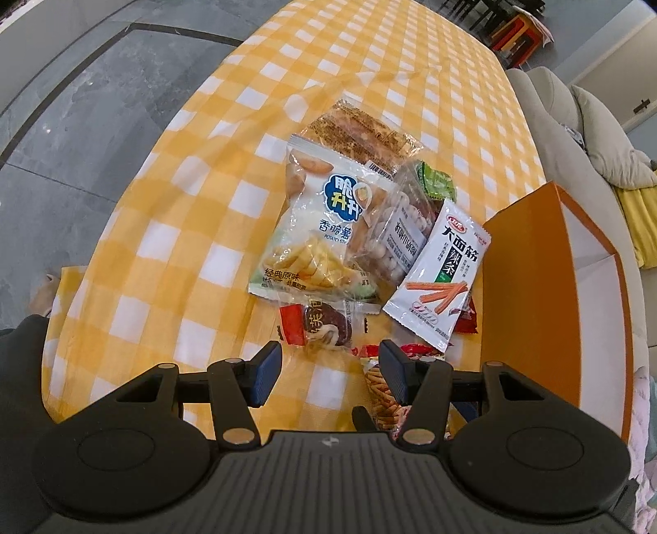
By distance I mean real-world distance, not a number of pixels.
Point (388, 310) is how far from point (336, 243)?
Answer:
about 2.5 inches
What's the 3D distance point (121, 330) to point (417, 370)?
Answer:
about 7.3 inches
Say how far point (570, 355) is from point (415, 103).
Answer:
about 14.4 inches
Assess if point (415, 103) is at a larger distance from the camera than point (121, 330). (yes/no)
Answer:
yes
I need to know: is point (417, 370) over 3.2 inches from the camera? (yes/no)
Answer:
yes
